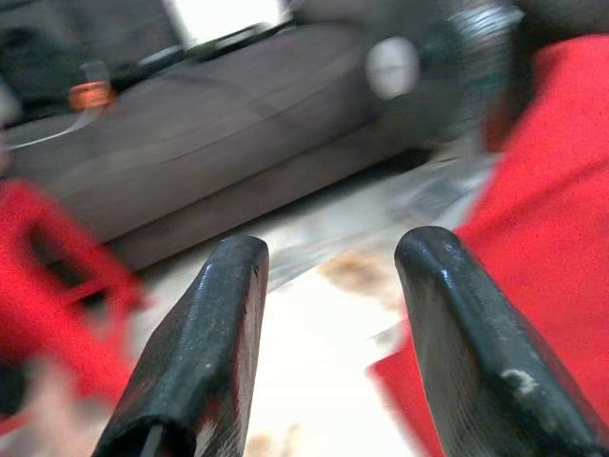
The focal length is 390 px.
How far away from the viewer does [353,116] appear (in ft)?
3.040

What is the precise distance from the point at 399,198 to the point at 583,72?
1.986 feet

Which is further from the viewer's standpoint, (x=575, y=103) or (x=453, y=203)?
(x=453, y=203)

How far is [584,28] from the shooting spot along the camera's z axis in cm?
41.8

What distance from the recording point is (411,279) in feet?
0.298

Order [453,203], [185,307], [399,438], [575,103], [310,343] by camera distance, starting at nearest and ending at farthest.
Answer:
[185,307]
[575,103]
[399,438]
[310,343]
[453,203]

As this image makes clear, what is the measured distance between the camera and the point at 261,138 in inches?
34.48

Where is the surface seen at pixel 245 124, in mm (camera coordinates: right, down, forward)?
(-133, -228, 856)

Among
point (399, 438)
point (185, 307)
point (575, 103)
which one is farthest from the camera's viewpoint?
point (399, 438)

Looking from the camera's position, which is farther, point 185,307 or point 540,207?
point 540,207

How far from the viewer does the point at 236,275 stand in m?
0.074

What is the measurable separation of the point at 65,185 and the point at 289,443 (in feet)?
2.238

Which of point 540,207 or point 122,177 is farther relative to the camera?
point 122,177

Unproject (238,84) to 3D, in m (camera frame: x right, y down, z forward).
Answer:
(-0.150, -0.317, 0.858)

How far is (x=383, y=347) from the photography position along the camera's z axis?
2.361 feet

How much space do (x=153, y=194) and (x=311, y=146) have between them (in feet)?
1.256

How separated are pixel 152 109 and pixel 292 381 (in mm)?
647

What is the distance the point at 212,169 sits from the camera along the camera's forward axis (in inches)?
34.48

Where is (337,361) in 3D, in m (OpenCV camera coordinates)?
(0.059, 0.252, 0.723)

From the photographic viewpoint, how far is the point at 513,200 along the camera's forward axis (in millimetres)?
416

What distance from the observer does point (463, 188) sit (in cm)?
91.1

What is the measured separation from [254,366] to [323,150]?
91.4 centimetres

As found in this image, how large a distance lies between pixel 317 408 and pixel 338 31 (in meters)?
0.820
